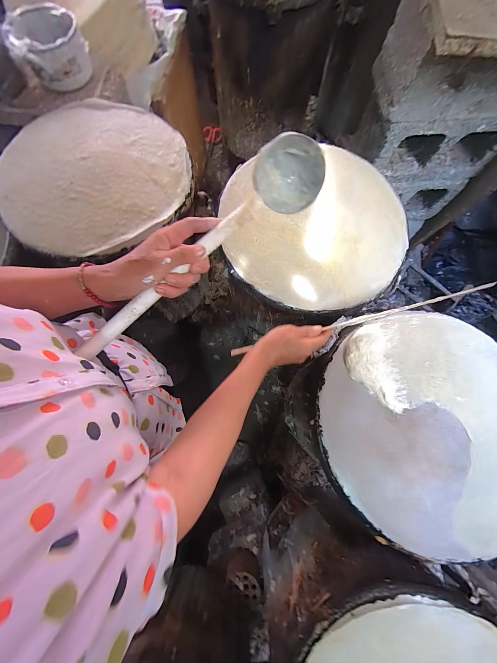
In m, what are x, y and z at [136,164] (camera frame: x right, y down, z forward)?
(-0.229, -0.343, 0.521)

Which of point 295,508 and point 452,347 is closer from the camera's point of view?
point 452,347

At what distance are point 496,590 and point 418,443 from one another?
1110 mm

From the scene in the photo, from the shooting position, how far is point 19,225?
473 millimetres

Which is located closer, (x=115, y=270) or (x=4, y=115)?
(x=115, y=270)

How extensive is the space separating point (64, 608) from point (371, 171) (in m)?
0.733

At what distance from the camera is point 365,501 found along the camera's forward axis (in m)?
0.387

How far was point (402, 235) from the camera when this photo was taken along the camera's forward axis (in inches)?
20.11

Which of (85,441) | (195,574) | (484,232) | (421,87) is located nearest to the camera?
(85,441)

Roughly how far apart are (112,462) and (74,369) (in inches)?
3.84

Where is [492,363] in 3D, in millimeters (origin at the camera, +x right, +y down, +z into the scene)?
(419, 55, 436)

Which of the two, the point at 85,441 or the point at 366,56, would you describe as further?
the point at 366,56

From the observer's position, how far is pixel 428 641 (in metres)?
0.347

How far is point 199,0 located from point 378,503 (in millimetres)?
1317

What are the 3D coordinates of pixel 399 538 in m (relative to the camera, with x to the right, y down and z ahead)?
(0.223, 0.306, 0.375)

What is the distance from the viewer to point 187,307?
2.983ft

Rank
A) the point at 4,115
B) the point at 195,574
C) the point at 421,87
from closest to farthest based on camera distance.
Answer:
the point at 421,87 → the point at 4,115 → the point at 195,574

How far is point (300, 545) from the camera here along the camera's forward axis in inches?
22.26

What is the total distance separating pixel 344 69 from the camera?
1.009 meters

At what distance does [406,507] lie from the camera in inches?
14.93

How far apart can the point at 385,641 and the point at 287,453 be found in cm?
54.9

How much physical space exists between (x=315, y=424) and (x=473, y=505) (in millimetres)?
254

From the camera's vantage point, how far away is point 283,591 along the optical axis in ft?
1.637
